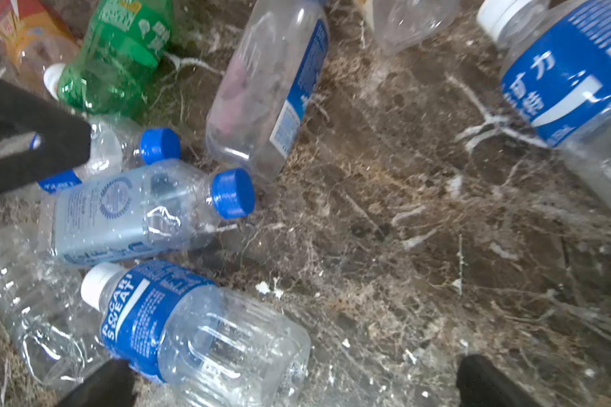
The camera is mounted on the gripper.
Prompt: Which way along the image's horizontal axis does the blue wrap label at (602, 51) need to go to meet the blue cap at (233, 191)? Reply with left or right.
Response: left

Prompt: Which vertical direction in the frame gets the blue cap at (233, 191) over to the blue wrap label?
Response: up

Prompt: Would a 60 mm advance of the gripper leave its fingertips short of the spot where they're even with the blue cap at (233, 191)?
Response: yes

